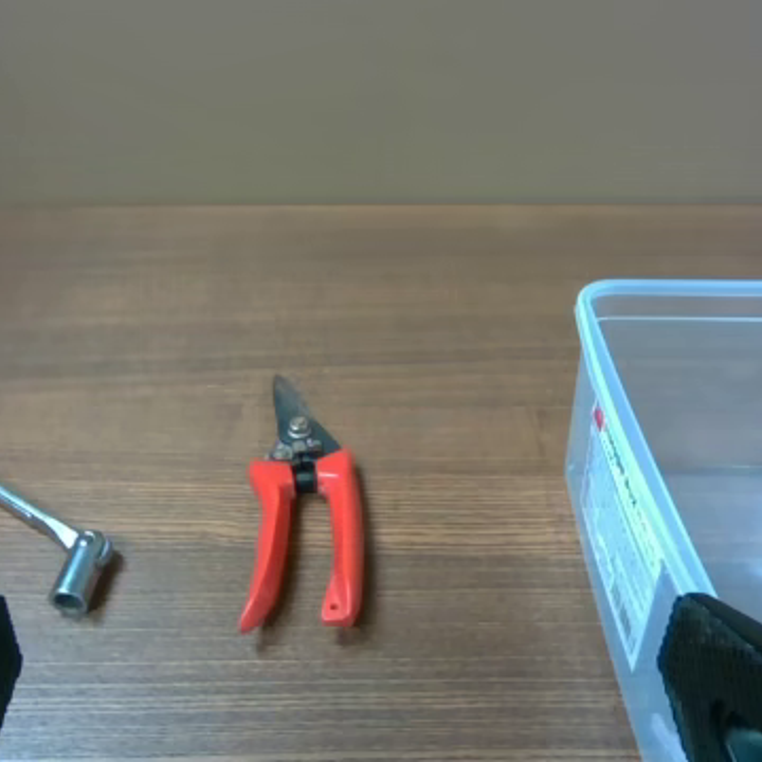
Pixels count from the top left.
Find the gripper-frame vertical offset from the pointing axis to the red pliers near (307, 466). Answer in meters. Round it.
Down by 0.11 m
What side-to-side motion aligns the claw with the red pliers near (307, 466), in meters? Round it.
Left by 0.02 m
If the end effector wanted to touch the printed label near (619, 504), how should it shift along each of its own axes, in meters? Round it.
Right by 0.09 m, down by 0.06 m and forward by 0.11 m
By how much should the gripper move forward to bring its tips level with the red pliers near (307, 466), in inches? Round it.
~8 in
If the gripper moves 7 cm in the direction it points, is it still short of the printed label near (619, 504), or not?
Yes
